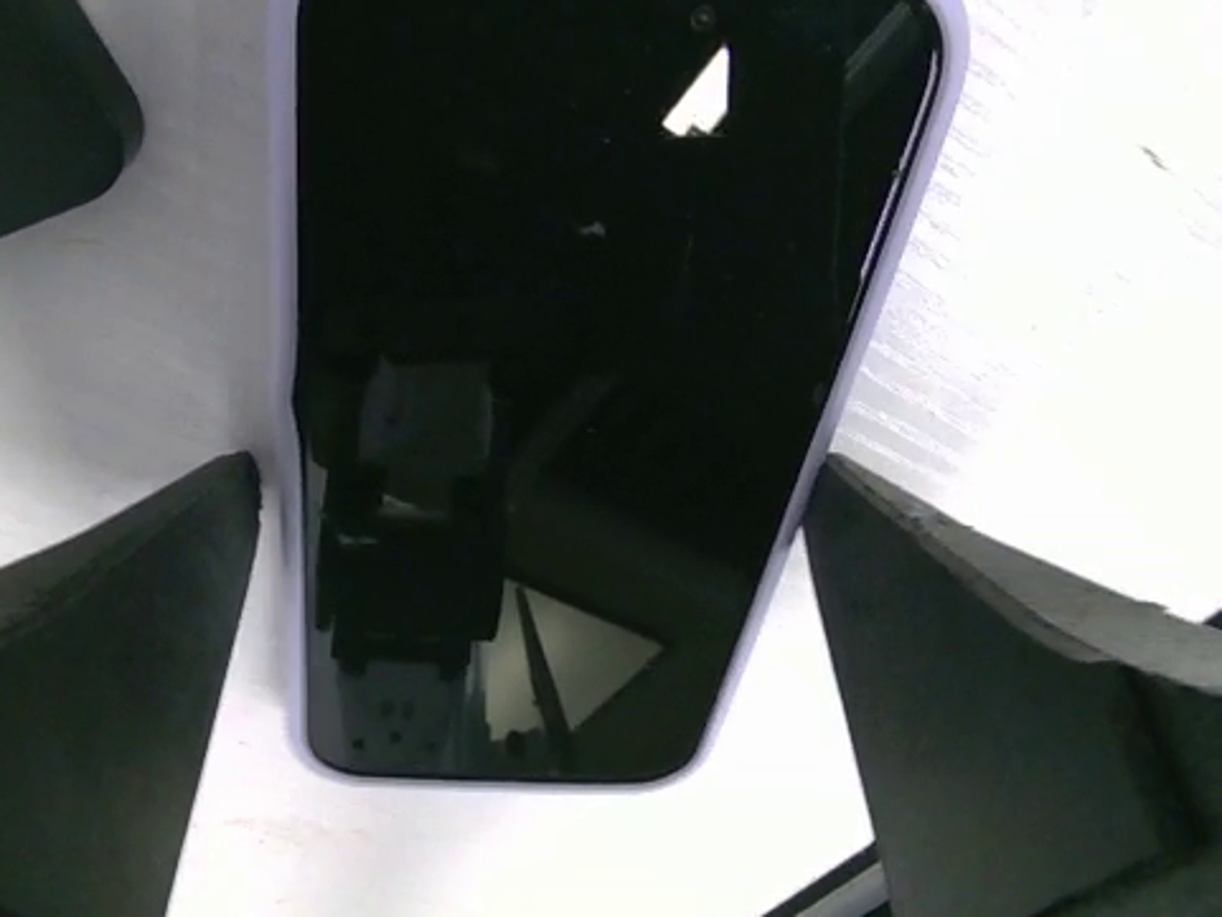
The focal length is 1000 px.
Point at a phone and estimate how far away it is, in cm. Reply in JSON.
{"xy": [611, 138], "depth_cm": 11.4}
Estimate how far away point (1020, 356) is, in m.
0.146
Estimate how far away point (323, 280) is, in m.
0.122
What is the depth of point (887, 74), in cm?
11.1
